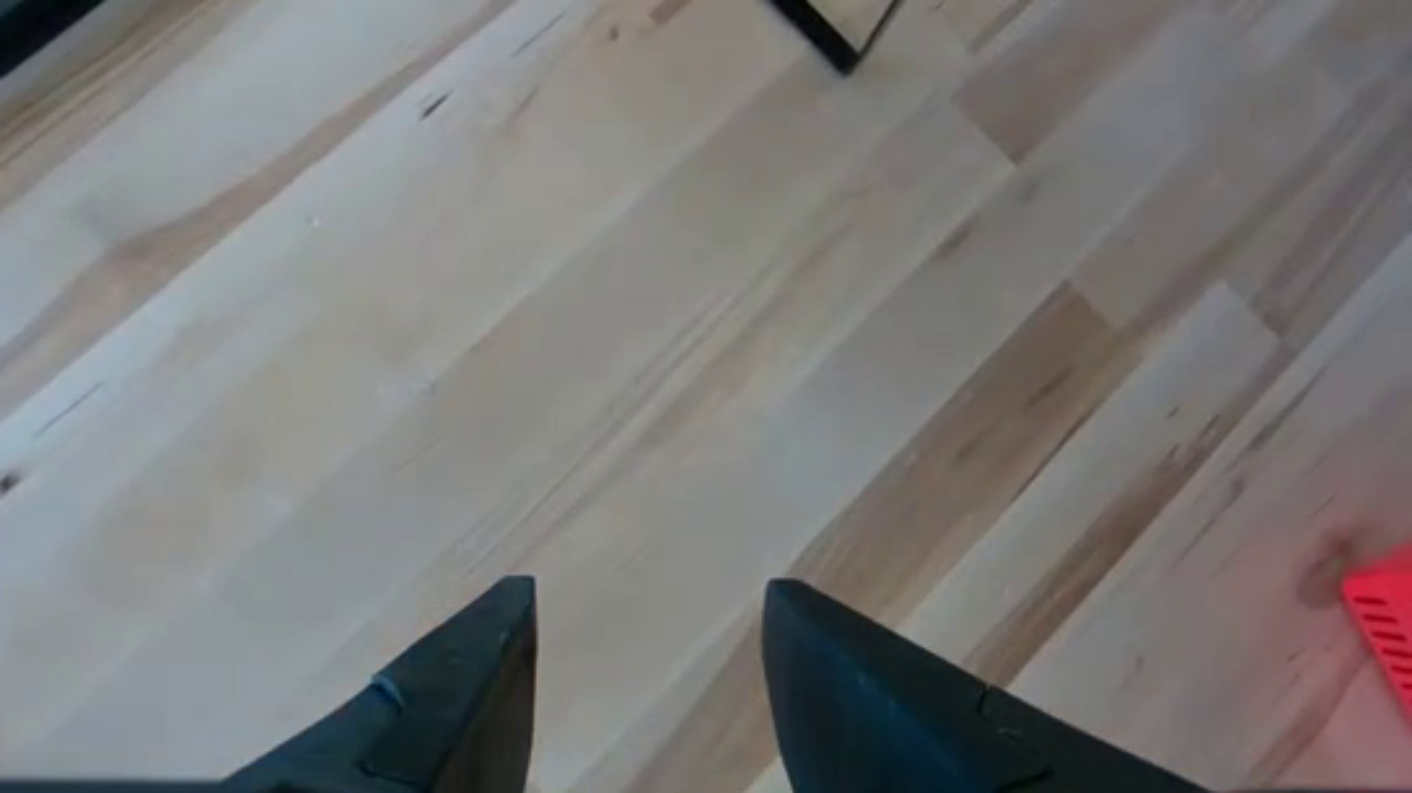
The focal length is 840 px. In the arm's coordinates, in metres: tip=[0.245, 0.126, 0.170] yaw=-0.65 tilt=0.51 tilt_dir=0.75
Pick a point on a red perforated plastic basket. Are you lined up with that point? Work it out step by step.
Red perforated plastic basket: pixel (1374, 581)
Going straight down, the gripper lands at: (570, 609)
Offset right in the picture ≈ 0.294 m
Offset up in the picture ≈ 0.009 m
Picture right, in the arm's axes = (cos(yaw), sin(yaw)) = (cos(-0.65), sin(-0.65)) = (0.796, -0.605)
Picture up, in the arm's axes = (-sin(yaw), cos(yaw)) = (0.605, 0.796)
Move = offset right * picture right + offset up * picture up = 0.294 * (0.796, -0.605) + 0.009 * (0.605, 0.796) = (0.239, -0.171) m
Target = tip + move = (0.245, 0.126) + (0.239, -0.171) = (0.484, -0.045) m
Distance to move = sqrt(0.239^2 + (-0.171)^2) = 0.294 m
Lined up (within 0.02 m)? 0.294 >= 0.02, so no
